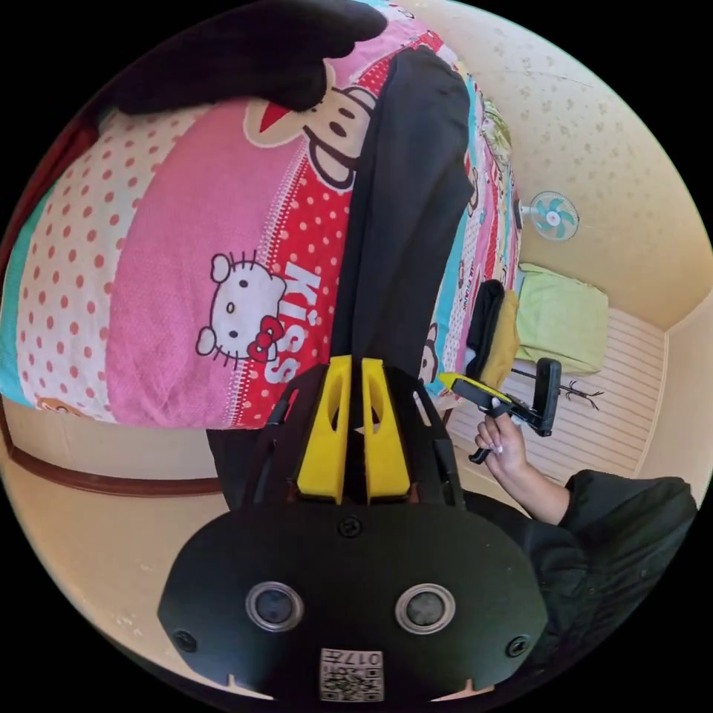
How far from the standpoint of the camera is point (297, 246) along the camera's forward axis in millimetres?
156

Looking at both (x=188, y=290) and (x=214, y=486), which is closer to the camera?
(x=188, y=290)

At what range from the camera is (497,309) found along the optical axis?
1.767 ft

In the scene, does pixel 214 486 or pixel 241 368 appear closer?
pixel 241 368

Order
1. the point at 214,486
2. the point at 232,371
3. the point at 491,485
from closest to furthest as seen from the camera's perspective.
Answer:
the point at 232,371, the point at 214,486, the point at 491,485

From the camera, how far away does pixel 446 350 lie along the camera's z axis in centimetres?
47.1

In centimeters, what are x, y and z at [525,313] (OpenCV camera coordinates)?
(171.6, -51.5, 173.4)

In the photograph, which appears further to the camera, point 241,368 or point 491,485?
point 491,485

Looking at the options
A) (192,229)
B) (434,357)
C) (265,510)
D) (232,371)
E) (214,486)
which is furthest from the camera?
(214,486)

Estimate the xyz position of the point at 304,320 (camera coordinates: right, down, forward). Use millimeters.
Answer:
(-49, -38, 179)

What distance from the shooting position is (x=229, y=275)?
0.124 metres

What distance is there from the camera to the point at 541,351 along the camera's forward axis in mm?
1686

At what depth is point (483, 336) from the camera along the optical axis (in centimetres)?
55.2

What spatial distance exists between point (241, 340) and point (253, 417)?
0.075 m

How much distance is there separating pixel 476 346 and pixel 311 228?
0.570 m

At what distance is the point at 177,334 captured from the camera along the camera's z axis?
109 millimetres

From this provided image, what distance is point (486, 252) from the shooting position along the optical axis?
566 millimetres

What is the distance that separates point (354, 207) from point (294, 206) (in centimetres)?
6.5

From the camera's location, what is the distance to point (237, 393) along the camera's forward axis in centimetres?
15.5

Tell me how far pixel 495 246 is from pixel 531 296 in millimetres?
1686

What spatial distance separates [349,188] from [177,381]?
237 mm

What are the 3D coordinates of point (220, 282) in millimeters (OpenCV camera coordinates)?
(-98, -57, 121)

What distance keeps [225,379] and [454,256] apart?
0.472m
